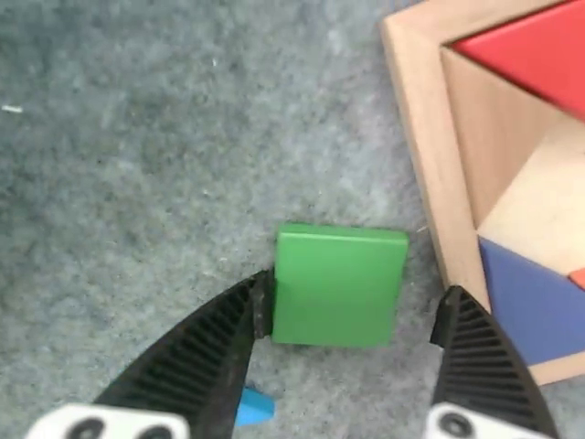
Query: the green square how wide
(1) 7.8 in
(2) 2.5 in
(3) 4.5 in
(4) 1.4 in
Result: 4
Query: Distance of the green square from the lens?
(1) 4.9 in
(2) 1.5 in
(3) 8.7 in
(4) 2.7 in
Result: 1
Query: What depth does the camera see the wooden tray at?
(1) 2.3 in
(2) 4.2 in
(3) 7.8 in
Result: 2
